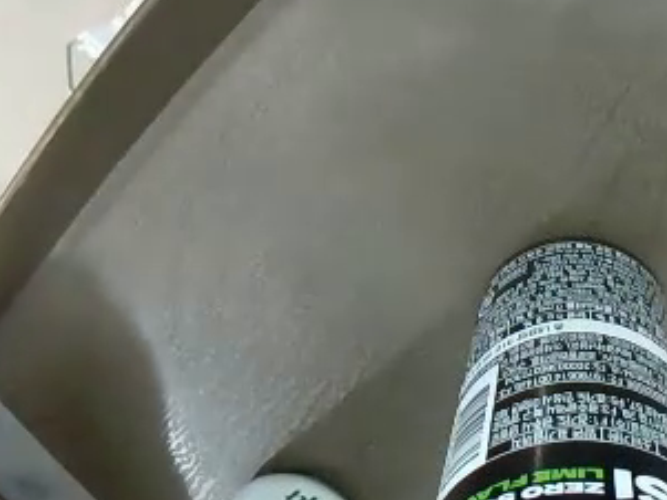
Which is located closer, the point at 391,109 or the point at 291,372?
the point at 391,109

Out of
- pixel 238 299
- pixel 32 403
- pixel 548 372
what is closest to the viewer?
pixel 548 372

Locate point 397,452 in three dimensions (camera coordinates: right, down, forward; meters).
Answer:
(0.021, 0.070, 0.273)

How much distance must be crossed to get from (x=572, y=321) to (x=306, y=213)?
112 mm

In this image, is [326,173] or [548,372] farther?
[326,173]

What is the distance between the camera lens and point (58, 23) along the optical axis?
1.421ft

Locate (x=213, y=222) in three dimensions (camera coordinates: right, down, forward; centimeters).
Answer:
(-3.9, -0.9, 26.2)

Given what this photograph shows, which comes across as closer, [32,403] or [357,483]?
[357,483]

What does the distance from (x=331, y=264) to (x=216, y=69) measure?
0.071 metres

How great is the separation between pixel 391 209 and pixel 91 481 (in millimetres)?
182

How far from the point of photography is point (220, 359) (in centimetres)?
28.1

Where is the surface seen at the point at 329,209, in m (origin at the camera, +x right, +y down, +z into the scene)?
(-0.002, -0.013, 0.248)

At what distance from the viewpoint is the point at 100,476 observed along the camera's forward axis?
321mm

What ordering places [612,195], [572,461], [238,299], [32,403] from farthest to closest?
[32,403], [238,299], [612,195], [572,461]

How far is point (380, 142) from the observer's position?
0.775 ft

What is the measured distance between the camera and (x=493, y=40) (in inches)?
8.51

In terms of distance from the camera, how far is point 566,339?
151 mm

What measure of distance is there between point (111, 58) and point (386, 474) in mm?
167

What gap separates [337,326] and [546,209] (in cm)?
7.8

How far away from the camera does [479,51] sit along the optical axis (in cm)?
21.9

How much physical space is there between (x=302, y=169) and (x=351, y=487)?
118mm

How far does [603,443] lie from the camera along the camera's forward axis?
0.393 feet

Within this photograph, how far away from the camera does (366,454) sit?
0.277m
